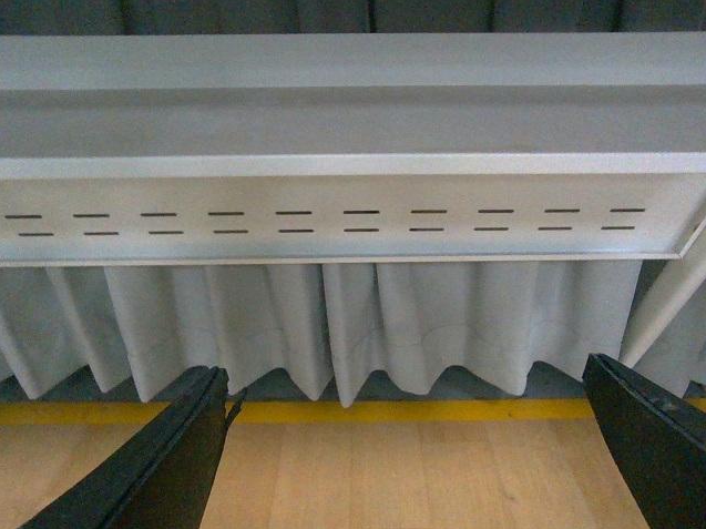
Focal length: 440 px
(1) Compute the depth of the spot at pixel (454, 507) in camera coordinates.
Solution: 0.672 metres
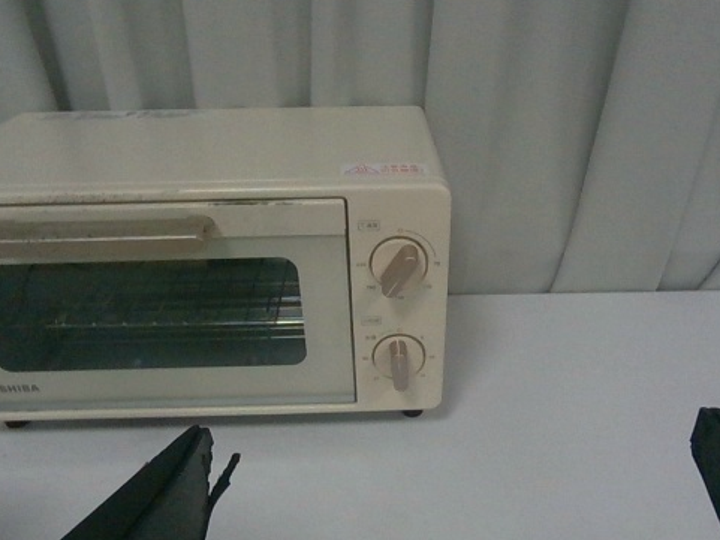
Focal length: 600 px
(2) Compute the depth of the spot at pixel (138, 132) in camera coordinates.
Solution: 0.472 metres
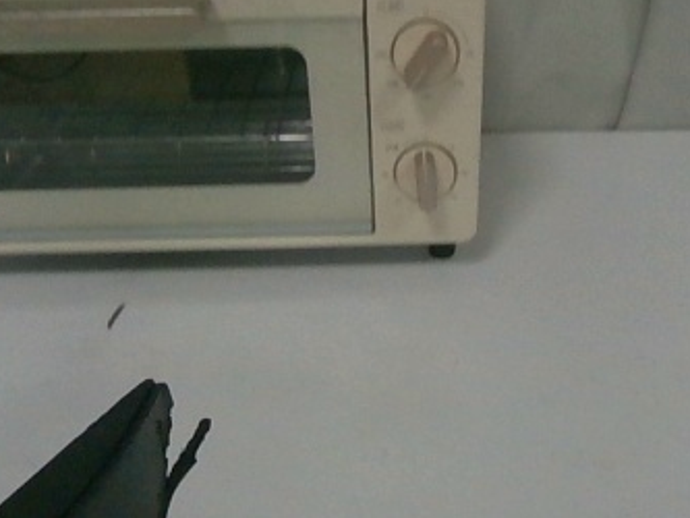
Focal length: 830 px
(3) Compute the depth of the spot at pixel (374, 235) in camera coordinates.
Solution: 0.504 metres
